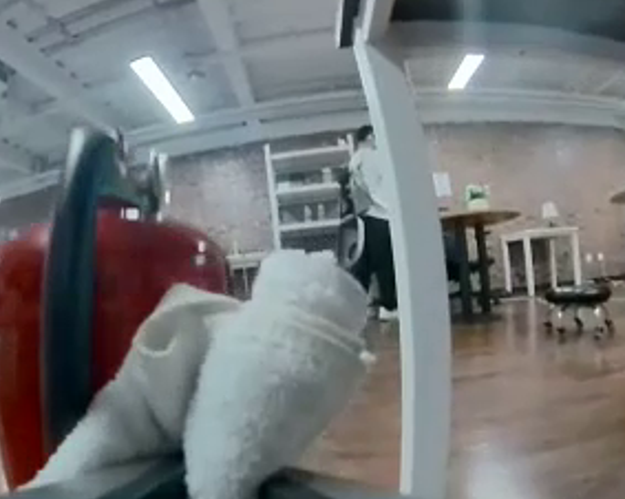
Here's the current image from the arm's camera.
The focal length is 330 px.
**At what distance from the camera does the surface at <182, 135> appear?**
451.3 cm

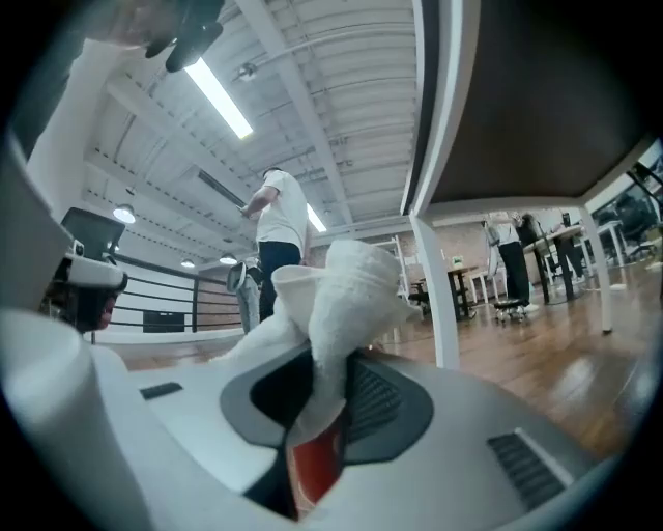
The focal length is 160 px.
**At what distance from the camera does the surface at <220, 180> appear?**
235.3 cm

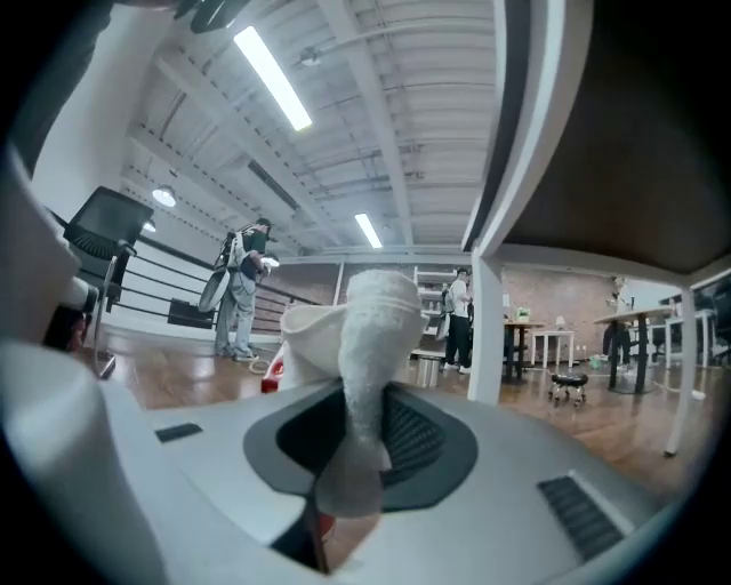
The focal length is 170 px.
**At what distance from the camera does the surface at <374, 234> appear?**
347.0 cm

